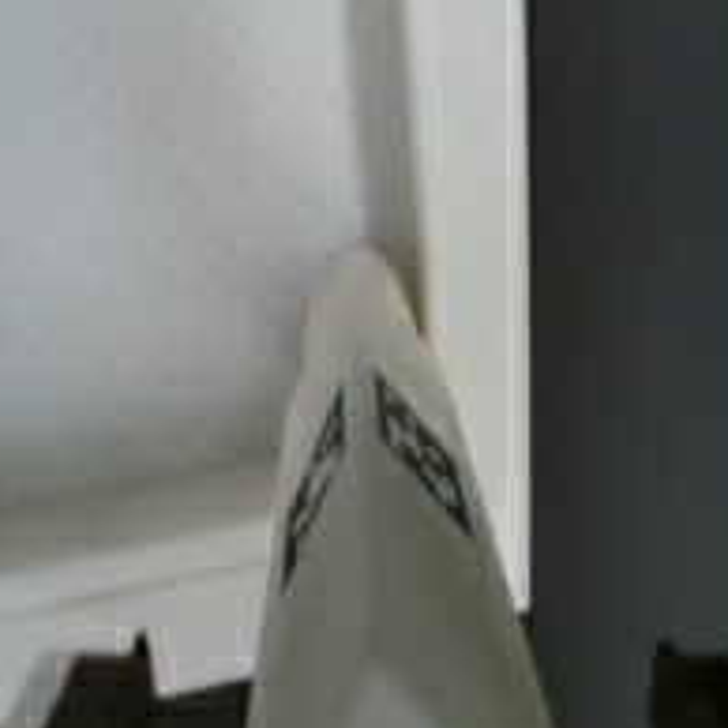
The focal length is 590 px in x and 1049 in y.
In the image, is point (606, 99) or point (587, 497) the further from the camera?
point (587, 497)

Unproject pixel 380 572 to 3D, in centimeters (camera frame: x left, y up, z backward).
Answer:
(-0.2, -1.4, -6.8)

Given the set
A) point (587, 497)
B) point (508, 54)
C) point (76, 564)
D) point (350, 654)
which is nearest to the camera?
point (350, 654)

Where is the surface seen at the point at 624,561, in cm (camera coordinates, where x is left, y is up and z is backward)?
(-9.3, -4.0, -21.2)

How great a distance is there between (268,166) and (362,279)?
4.0cm

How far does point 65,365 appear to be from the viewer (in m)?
0.183

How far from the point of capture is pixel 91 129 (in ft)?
0.562

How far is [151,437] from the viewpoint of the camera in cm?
19.0

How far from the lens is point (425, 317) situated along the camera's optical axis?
0.541 ft

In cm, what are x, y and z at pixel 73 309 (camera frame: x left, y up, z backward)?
(8.8, 0.9, -18.0)

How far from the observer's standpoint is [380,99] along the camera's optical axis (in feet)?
0.573

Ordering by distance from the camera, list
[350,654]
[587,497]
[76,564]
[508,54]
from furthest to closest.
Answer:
1. [587,497]
2. [76,564]
3. [508,54]
4. [350,654]

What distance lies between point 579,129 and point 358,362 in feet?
0.355

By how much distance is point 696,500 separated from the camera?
0.687 feet

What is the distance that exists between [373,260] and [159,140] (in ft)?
0.214

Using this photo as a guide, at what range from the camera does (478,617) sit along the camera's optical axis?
0.081m

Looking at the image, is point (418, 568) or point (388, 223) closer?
point (418, 568)

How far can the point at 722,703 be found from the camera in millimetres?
74

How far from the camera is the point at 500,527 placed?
6.79 inches

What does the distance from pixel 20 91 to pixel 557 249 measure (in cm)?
16.1

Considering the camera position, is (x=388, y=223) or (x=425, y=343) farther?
(x=388, y=223)

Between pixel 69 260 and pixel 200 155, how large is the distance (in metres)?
0.044

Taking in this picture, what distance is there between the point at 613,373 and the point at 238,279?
12.4 cm
